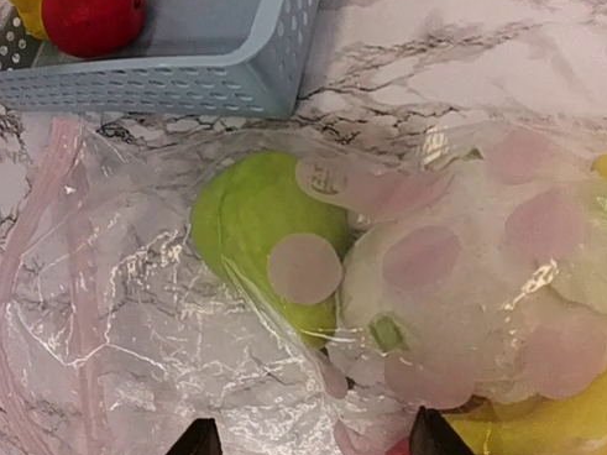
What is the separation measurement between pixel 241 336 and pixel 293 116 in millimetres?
128

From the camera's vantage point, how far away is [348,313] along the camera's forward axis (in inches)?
5.76

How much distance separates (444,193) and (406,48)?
123mm

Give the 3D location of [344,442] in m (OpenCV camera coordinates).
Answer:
(0.016, 0.085, 0.154)

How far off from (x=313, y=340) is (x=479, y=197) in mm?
77

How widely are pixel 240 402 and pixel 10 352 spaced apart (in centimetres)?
20.4

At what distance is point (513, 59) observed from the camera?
0.214 meters

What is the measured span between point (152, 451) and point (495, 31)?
0.331m

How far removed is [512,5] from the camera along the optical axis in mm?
219

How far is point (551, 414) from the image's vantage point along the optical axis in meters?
0.106

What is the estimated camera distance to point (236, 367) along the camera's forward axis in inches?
8.86

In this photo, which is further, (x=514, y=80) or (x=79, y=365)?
(x=79, y=365)

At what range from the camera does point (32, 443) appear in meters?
0.255

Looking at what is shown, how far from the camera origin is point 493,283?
0.116 meters

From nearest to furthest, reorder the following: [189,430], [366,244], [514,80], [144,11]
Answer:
[189,430]
[366,244]
[514,80]
[144,11]

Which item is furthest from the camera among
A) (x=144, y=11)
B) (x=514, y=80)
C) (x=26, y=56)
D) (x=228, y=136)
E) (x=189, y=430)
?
(x=26, y=56)

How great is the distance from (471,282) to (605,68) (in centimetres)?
18.9

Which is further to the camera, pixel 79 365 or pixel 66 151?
pixel 66 151

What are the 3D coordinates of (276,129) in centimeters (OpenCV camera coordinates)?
(-1.6, -5.7, 24.4)

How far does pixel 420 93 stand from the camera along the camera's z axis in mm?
225

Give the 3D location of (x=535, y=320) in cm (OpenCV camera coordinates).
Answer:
(6.7, 2.7, 10.9)

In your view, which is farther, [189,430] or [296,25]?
[296,25]

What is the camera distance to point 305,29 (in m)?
0.229
